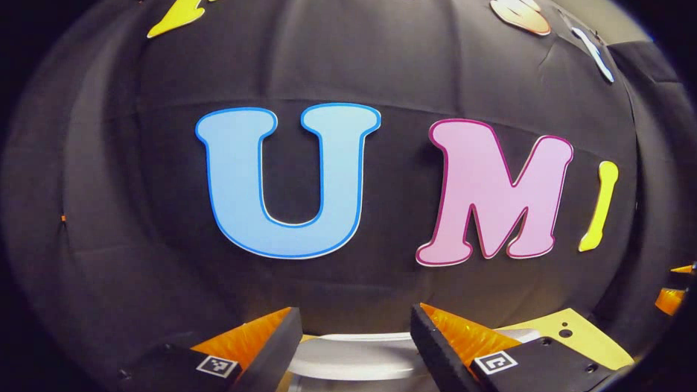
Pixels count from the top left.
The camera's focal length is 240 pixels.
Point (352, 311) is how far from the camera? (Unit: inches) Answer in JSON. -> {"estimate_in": 19.1}
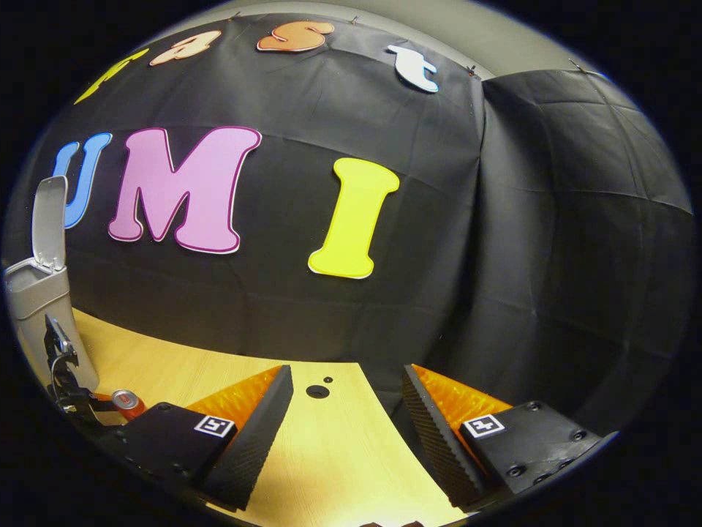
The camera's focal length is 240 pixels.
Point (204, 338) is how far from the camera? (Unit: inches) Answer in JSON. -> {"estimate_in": 19.0}
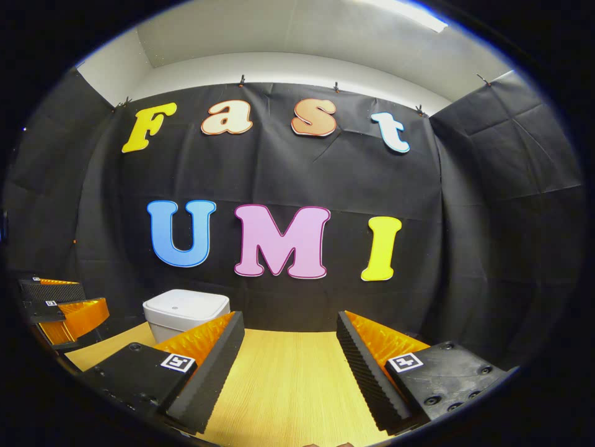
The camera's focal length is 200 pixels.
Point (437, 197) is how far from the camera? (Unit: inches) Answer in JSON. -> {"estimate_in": 30.7}
